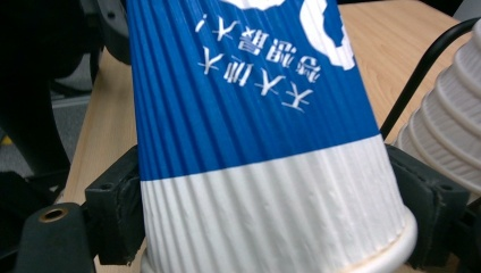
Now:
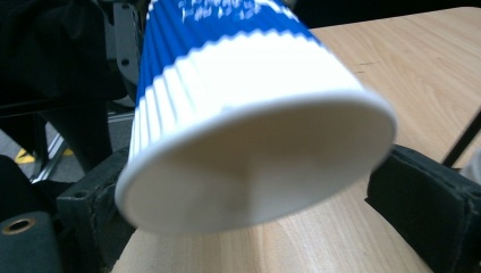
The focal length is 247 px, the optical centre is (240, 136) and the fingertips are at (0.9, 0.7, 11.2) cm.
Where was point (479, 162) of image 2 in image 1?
[403, 136]
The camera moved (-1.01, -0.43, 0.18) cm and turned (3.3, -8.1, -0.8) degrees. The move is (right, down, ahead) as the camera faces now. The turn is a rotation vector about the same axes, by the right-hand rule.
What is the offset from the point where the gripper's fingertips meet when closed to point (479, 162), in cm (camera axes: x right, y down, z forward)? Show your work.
Same point in image 1: (403, 136)
Lens distortion: small
With the camera's turn undone = (403, 136) rotated by (-3.3, 8.1, 0.8) degrees = (459, 154)
Parallax in x = 459 - 479 = -20 px
Pixels from centre = 459 - 240 = 219 px
Depth = (focal length * move right - pixels from centre * move ahead) / parallax = (247 * (-1.01) - 219 * 0.18) / (-20) = (-249.47 - 39.42) / (-20) = -288.89 / (-20) = 14.4 cm
Right of the camera = (x - centre x) * depth / focal length = (479 - 240) * 14.4 / 247 = 13.9 cm
Down from the camera = (y - centre y) * depth / focal length = (162 - 136) * 14.4 / 247 = 1.5 cm
Offset = (right, down, depth) - fingertips = (13.9, 1.5, 14.4) - (0.9, 0.7, 11.2) = (13.0, 0.8, 3.2) cm
Is that point where the fingertips would close? no
